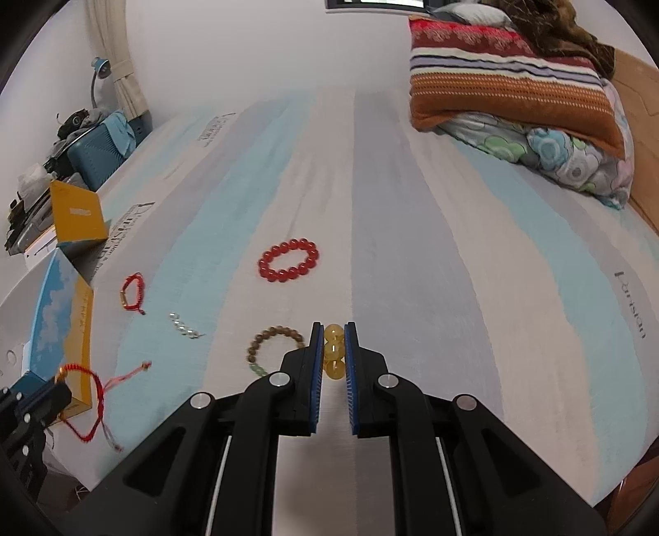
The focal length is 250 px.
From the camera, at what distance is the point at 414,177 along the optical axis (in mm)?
467

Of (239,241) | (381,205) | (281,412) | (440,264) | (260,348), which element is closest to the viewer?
(281,412)

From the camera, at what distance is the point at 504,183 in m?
0.461

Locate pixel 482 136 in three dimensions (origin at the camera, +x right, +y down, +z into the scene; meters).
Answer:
(0.413, -0.375, 0.560)

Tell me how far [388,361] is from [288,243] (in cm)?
20.5

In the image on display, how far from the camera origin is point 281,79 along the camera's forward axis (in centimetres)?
84.4

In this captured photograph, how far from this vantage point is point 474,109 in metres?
0.521

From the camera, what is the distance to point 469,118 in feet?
1.797

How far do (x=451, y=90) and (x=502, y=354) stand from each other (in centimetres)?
64.9

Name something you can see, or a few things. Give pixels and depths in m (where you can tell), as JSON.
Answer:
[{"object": "yellow bead bracelet", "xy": [334, 351]}, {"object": "bed", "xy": [453, 268], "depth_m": 0.299}]

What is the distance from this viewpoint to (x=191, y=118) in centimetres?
85.5

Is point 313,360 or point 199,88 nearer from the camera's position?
point 313,360

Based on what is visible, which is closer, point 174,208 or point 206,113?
point 174,208

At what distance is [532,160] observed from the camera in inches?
19.97

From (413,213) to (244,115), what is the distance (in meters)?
0.813

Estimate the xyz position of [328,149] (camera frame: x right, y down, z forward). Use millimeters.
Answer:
(-19, -289, 569)

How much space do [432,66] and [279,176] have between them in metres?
0.543

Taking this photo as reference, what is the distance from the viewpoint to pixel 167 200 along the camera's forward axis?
1.583ft
